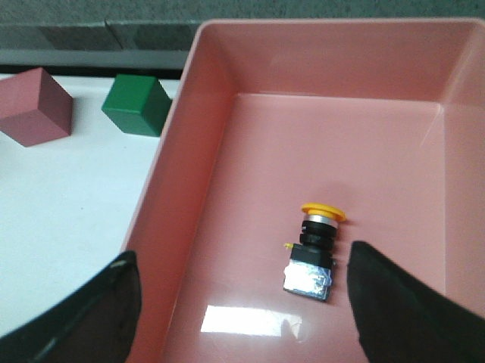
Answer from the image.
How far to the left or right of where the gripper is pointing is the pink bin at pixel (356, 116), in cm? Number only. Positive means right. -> +11.1
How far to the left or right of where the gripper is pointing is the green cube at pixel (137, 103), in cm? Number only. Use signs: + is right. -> -10.9
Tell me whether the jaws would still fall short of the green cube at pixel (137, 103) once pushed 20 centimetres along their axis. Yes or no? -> yes
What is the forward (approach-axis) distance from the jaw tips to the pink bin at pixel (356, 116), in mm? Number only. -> 272
